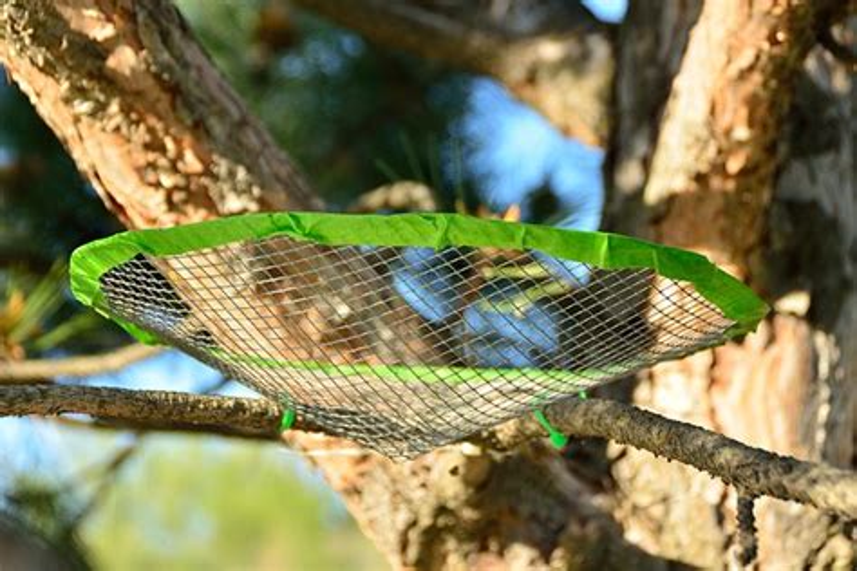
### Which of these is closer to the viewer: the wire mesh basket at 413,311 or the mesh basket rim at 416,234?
The mesh basket rim

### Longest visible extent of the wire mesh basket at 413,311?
315 millimeters

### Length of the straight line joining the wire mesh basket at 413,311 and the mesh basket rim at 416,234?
150 millimeters

